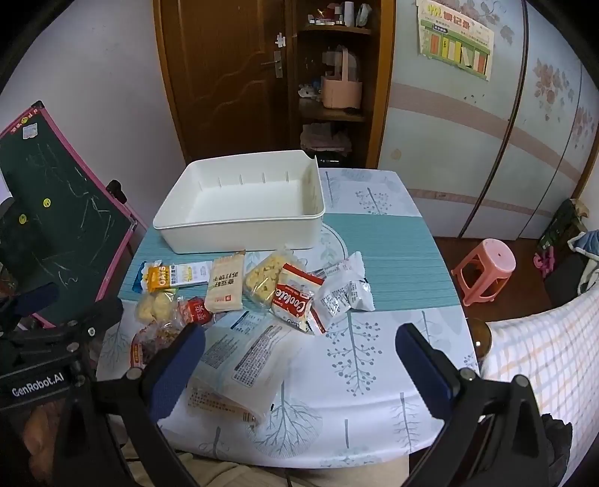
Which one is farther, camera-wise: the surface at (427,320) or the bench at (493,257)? It's the bench at (493,257).
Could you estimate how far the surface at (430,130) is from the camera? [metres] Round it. Its depth is about 0.80m.
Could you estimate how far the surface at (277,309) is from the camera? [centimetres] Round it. The depth is 33cm.
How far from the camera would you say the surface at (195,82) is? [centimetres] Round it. 109cm or so.
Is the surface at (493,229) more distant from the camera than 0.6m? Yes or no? yes
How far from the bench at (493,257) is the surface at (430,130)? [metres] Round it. Approximately 0.69m.
